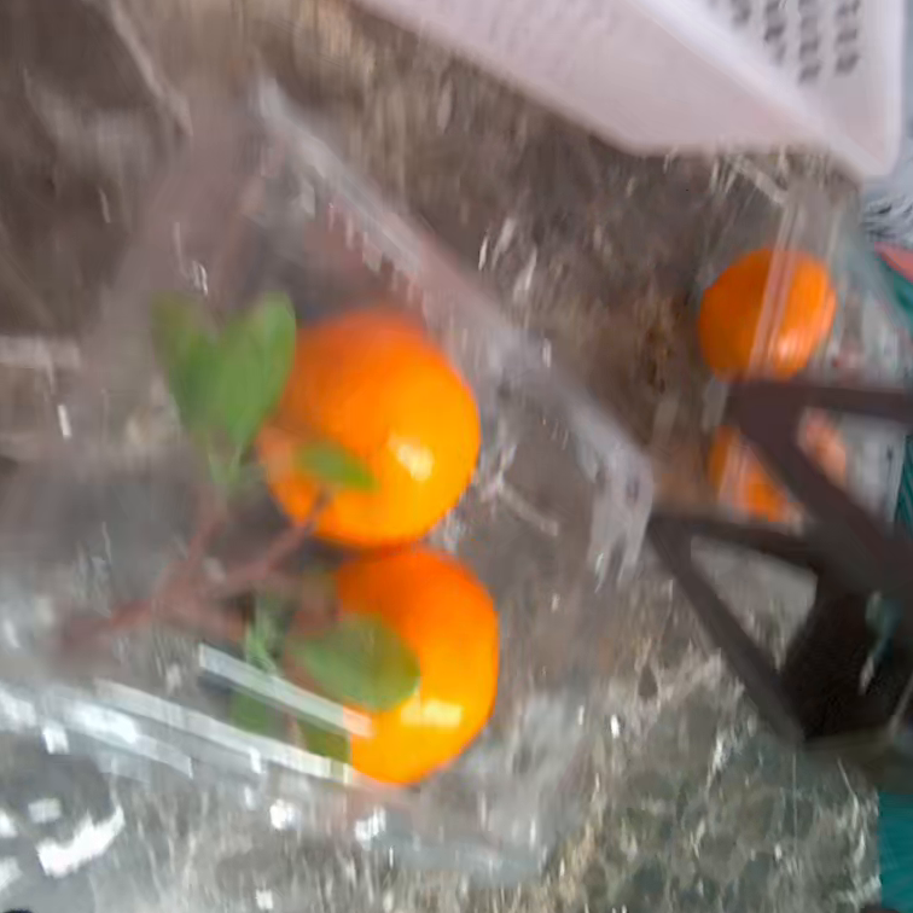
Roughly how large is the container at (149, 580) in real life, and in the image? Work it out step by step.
Real size ≈ 17.8 cm
Edges: (236, 790), (425, 234)
Size in the image = √((425 - 236)² + (790 - 234)²) = 587 px
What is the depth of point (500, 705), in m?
0.306
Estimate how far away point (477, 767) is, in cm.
29.7
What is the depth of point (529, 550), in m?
0.319
